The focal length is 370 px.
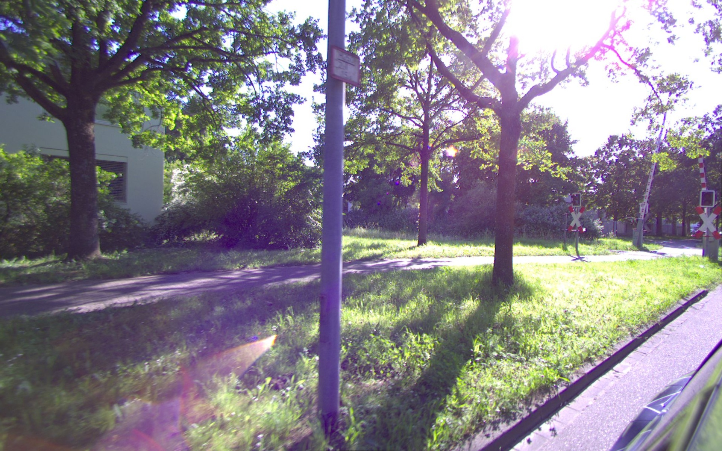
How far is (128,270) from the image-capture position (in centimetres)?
797

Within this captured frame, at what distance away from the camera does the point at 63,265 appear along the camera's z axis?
27.2 feet

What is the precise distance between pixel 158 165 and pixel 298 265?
1145 cm

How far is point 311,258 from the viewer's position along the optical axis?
11.1 m

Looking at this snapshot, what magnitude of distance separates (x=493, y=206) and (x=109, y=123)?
92.6ft

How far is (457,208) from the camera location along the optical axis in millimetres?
38327

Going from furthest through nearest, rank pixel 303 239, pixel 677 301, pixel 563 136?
1. pixel 563 136
2. pixel 303 239
3. pixel 677 301

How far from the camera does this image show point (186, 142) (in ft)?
143

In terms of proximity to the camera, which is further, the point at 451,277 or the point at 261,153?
the point at 261,153

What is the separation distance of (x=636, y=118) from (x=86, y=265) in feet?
50.2

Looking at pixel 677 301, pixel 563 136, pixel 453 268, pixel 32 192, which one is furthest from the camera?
pixel 563 136

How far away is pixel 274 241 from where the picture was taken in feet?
50.9

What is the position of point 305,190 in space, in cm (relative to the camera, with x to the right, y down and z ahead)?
(-227, -131, 1674)

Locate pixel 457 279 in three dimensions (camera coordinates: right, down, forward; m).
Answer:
(2.14, 1.19, 7.86)

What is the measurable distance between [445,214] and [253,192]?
28831mm

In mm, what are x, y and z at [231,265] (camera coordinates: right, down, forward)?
(-3106, 1054, 9264)

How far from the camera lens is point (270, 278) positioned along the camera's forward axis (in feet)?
25.0

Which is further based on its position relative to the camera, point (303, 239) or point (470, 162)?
point (470, 162)

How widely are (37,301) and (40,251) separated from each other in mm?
7378

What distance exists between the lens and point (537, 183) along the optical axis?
3828cm

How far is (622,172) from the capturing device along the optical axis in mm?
45019

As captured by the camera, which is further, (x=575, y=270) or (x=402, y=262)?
(x=402, y=262)

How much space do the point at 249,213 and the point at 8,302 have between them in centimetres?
1088
